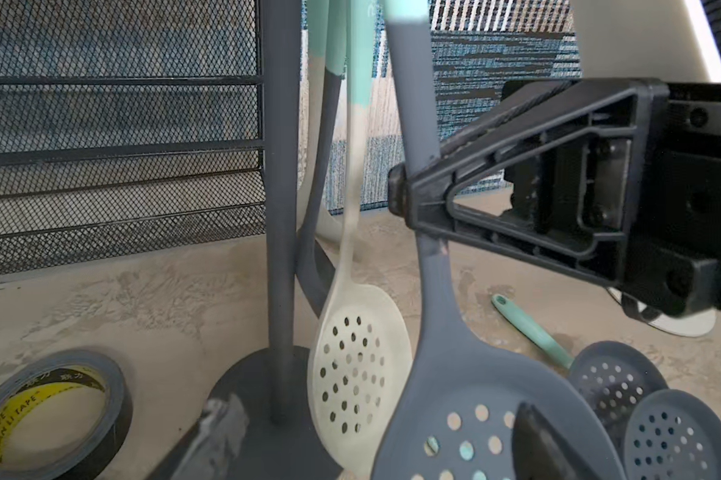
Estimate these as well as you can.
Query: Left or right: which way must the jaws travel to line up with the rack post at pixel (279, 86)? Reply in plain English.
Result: It's left for the rack post at pixel (279, 86).
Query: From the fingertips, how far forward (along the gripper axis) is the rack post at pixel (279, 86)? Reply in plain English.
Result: 14.2 centimeters ahead.
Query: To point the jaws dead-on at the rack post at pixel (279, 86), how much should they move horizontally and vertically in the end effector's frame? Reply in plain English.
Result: The gripper should go 4.7 centimeters to the left and 3.8 centimeters up.
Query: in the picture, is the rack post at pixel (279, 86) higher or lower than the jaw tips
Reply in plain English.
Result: The rack post at pixel (279, 86) is higher in the picture.
